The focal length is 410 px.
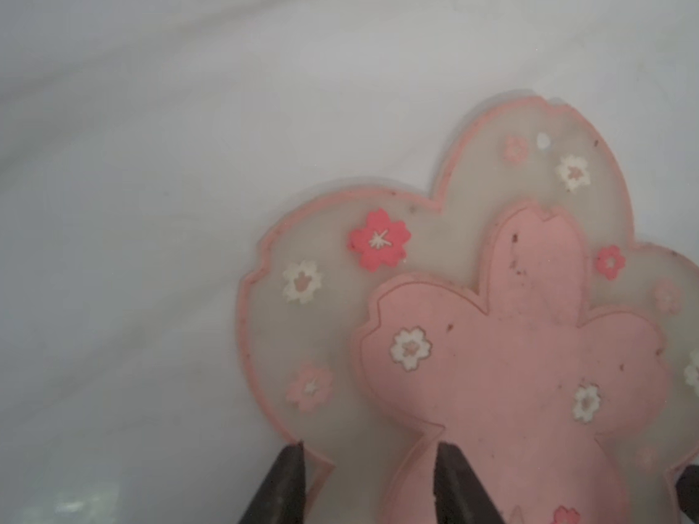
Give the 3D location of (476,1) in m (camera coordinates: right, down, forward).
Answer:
(0.035, -0.068, 0.110)

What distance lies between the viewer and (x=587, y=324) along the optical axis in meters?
0.116

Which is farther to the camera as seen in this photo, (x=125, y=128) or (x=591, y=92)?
(x=591, y=92)

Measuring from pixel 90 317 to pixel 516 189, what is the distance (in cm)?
10.6

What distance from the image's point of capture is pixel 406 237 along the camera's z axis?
104 mm

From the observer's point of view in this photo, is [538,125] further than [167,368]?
Yes

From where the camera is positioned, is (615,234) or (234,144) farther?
(615,234)

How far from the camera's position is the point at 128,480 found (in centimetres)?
9.2

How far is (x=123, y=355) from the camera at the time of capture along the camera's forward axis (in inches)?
3.60

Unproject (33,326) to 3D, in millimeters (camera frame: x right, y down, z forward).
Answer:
(-63, 12, 88)

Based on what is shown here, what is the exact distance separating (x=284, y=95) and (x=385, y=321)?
5.6 cm

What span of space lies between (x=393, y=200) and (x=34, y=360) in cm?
8.2

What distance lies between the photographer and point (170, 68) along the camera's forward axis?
0.093m

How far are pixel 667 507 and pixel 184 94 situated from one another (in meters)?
0.169

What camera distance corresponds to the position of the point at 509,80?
11.2cm

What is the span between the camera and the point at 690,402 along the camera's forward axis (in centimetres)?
12.4

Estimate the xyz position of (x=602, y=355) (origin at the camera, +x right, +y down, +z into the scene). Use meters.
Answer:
(0.073, 0.025, 0.117)

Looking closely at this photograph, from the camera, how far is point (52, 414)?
0.089m

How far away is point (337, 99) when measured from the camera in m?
0.101

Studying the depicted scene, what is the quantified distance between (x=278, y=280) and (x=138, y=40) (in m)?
0.058

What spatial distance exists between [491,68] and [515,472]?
0.103m
